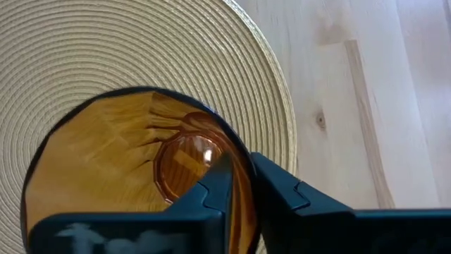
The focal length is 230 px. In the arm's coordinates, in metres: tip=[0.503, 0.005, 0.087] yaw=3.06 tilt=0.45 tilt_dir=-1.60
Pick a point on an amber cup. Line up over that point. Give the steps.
Amber cup: at (130, 149)
Going straight down, the gripper lands at: (239, 156)
Offset right in the image ≈ -0.066 m
Offset up in the image ≈ 0.006 m
Image right, in the arm's axes = (cos(yaw), sin(yaw)) = (cos(3.06), sin(3.06)) = (-0.997, 0.082)
Image up, in the arm's axes = (-sin(yaw), cos(yaw)) = (-0.082, -0.997)
Move = offset right × image right + offset up × image up = -0.066 × (-0.997, 0.082) + 0.006 × (-0.082, -0.997) = (0.065, -0.011) m
Target = tip + move = (0.503, 0.005) + (0.065, -0.011) = (0.568, -0.006) m
Length of the move = √(0.065² + (-0.011)²) = 0.066 m
Lined up to begin with (within 0.02 m)? 0.066 ≥ 0.02, so no
